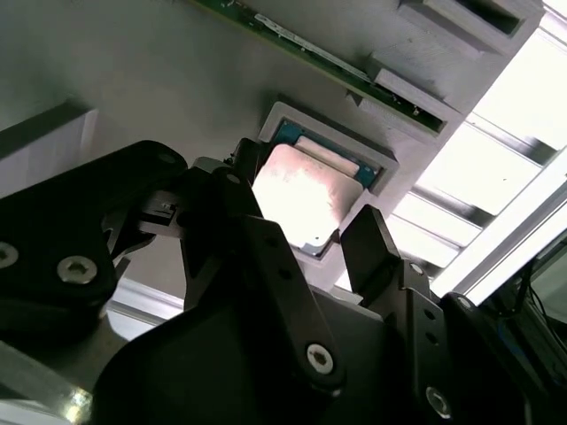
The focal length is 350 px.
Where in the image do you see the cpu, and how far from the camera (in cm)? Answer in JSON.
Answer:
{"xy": [306, 199], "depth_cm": 15.3}

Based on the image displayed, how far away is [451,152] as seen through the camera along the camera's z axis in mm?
161

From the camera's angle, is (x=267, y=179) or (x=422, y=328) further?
(x=267, y=179)

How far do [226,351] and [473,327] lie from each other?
0.074 meters

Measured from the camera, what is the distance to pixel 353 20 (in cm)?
12.9

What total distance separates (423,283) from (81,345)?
99 millimetres

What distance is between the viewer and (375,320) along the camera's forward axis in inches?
3.70

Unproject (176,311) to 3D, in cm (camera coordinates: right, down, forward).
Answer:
(-6.8, 6.6, 22.7)

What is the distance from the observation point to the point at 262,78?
142 mm

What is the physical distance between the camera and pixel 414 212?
17.9 centimetres

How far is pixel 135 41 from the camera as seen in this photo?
0.136m

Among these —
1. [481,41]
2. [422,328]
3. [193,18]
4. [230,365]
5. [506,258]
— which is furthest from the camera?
[506,258]

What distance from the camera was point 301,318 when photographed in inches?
2.85

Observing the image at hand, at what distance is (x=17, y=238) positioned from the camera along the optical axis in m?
0.065

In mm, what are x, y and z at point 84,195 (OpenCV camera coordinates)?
(-47, -3, 83)

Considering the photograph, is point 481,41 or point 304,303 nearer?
point 304,303

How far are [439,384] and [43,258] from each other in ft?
0.269

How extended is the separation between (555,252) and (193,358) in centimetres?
126.9
